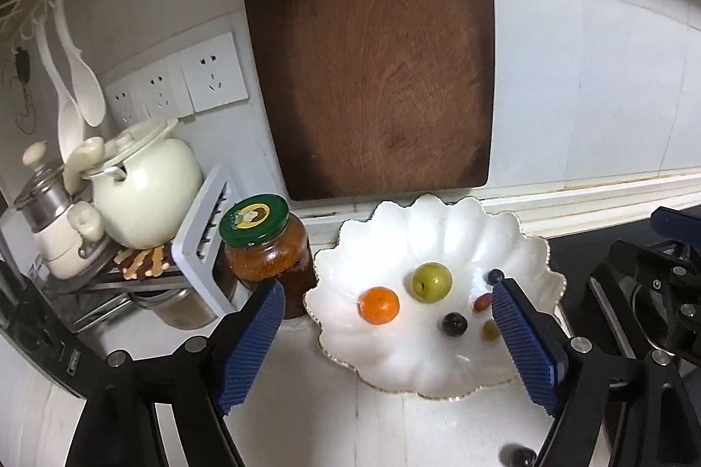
Q: If a text caption were centered exactly between the green-lidded jar and the green fruit near column 430, row 281, on which side of the caption would the green fruit near column 430, row 281 be: left or right?
A. right B. left
A: A
Q: To move the green fruit near column 430, row 281 onto the spot of the green-lidded jar by the shortest path, which way does it go in the image, right or left?
A. right B. left
A: B
Q: Suppose the image were accidentally flipped left-to-right. On which side of centre would the cream pot near column 144, row 194 then be, right or left?
A. right B. left
A: A
Q: Moving the white scalloped bowl near column 523, row 260 which way, right or left, would make it less off-centre in the picture?
A. left B. right
A: A
Q: Which of the green-lidded jar or the dark grape near column 453, row 324 survives longer if the picture is cropped upward from its bottom?
A. the dark grape B. the green-lidded jar
A: B
